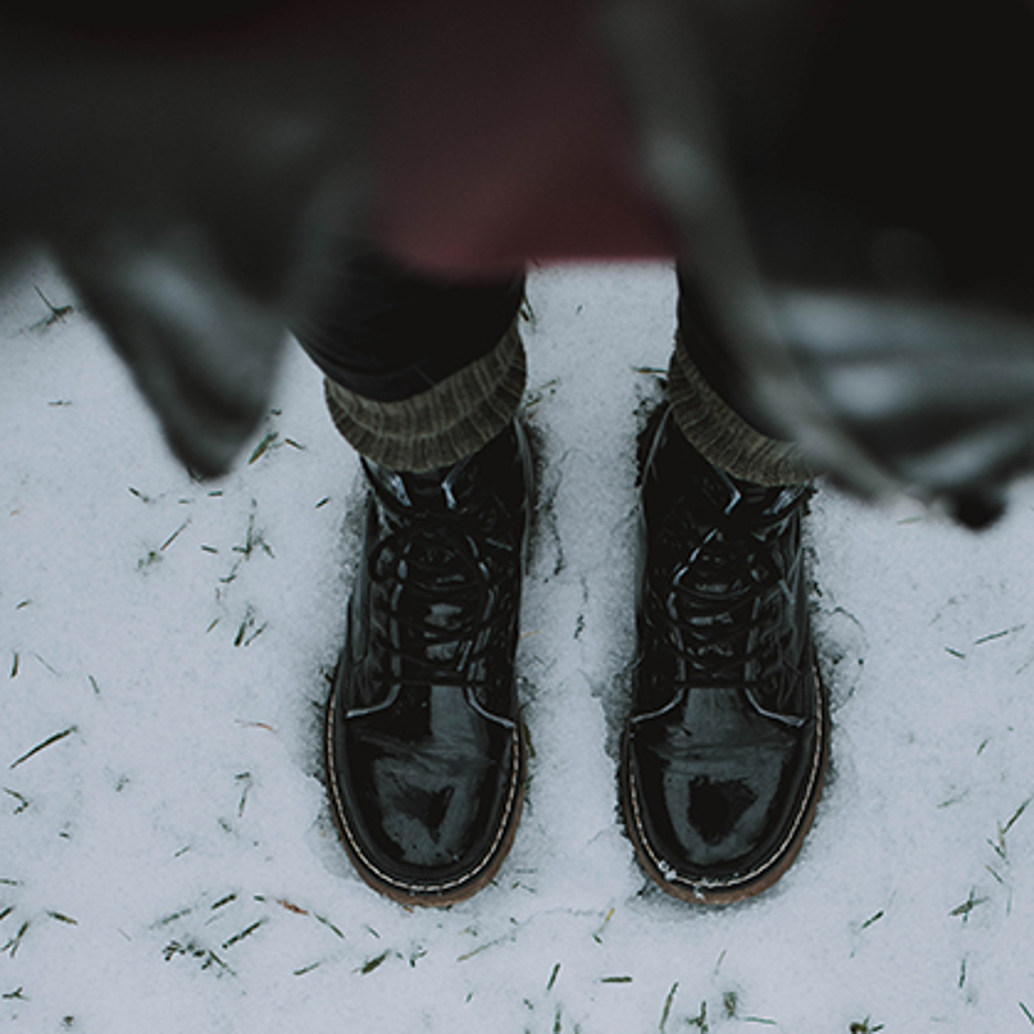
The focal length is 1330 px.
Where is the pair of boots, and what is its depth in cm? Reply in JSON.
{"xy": [682, 702], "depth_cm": 73.7}
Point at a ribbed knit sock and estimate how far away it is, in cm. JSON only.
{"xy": [435, 413], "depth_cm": 56.4}
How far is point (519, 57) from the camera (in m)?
0.394
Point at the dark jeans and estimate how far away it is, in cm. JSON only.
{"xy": [455, 331], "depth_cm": 53.4}
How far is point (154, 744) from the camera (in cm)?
81.1
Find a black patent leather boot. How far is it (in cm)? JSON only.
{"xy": [721, 682], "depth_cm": 72.9}
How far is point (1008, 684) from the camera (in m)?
0.817
